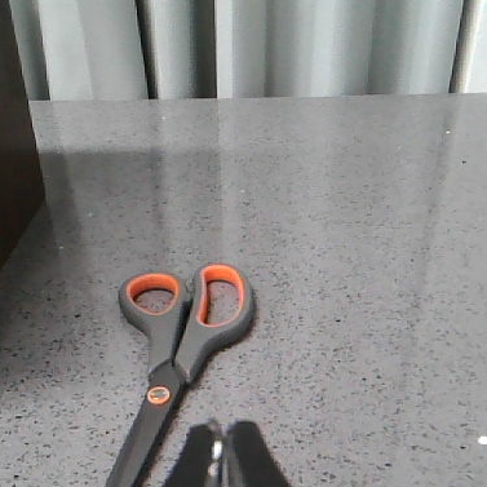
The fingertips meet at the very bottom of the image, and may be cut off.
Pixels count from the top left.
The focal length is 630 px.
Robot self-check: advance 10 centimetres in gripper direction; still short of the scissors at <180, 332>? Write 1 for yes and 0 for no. 1
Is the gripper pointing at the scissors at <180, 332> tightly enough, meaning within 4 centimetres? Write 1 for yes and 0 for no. 0
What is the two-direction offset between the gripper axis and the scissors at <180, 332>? left: 2.1 centimetres, then down: 6.5 centimetres
